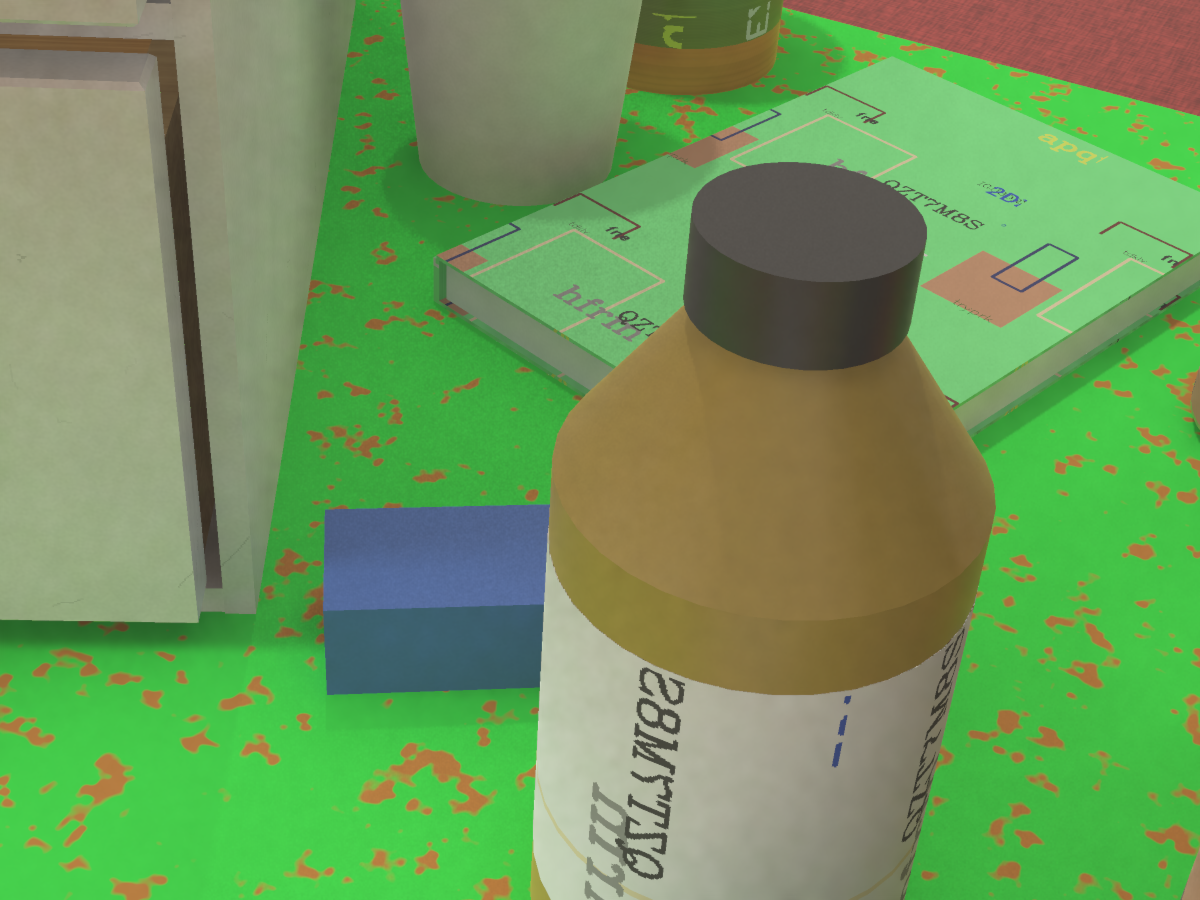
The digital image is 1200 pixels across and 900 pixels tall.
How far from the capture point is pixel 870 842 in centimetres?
27.0

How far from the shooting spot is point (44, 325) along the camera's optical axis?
31.1 cm

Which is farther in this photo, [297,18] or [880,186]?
[297,18]

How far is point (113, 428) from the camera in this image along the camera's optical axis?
324 millimetres

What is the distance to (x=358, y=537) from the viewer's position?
13.95 inches

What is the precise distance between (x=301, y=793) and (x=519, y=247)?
0.561 feet

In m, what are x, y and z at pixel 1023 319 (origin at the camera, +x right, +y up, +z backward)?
(0.101, 0.031, -0.443)

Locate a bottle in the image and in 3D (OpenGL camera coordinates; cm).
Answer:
(759, 568), at (2.0, -1.5, -23.6)

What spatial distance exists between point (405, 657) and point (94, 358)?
0.080 metres

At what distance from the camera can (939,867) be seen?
325mm

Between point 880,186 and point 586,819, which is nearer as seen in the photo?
point 880,186

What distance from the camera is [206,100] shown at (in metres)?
0.300

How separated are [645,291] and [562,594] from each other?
19.4cm

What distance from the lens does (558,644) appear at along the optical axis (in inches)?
10.47

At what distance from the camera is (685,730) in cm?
25.1

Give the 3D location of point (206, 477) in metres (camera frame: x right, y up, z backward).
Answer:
(-0.079, -0.005, -0.372)

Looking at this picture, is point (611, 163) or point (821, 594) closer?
point (821, 594)

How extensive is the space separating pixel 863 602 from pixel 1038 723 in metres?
0.131
